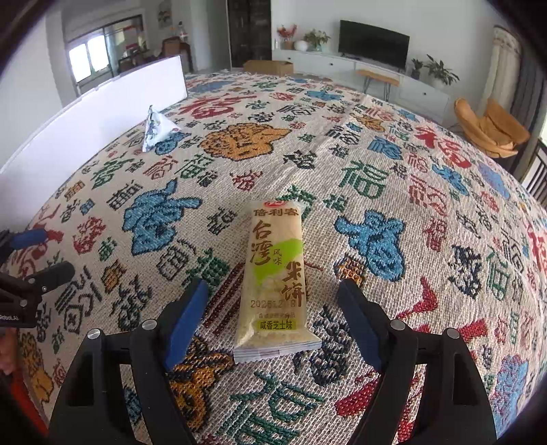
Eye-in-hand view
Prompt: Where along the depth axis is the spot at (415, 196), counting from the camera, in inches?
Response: 6.6 in

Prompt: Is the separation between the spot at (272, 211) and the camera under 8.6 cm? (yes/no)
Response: no

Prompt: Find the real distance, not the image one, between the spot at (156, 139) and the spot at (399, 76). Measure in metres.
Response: 2.614 m

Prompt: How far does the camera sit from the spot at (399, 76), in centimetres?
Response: 158.0 cm

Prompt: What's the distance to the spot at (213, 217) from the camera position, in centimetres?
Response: 15.4 cm

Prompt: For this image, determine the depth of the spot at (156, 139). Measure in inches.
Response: 8.6 in

